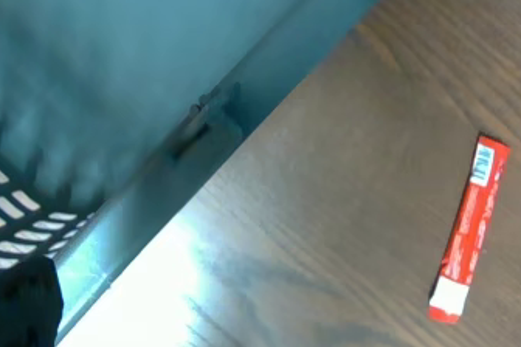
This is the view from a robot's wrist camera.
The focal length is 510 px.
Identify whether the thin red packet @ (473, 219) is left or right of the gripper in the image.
right
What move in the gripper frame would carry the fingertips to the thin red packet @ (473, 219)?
right: 14.8 centimeters, down: 20.3 centimeters, forward: 27.2 centimeters
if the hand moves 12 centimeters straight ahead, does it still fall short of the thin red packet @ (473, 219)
yes
